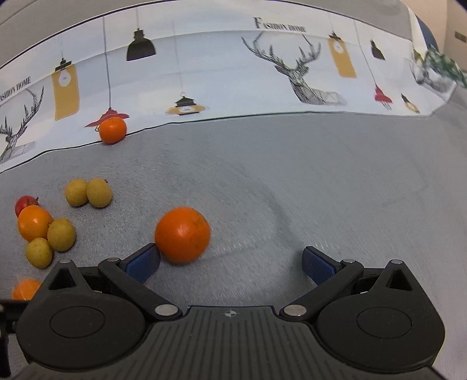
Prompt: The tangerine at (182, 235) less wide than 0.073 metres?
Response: Yes

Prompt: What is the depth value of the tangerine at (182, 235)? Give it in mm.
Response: 127 millimetres

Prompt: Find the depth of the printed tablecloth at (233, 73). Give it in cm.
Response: 36.5 centimetres

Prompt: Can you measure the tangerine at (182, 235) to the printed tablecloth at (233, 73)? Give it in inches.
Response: 13.7 inches

